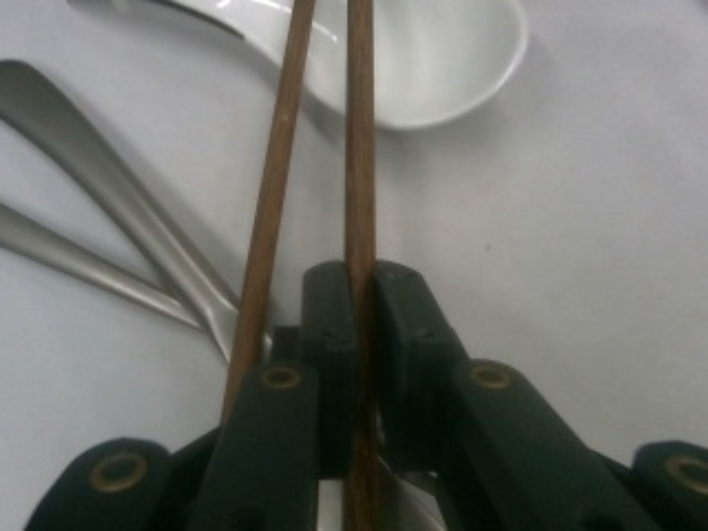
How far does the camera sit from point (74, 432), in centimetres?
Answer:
Maybe 11.9 cm.
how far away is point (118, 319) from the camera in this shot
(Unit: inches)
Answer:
The camera is 4.8 in from point (118, 319).
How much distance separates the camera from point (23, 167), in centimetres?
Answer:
Close to 13.1 cm.
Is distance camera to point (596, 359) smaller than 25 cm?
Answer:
Yes
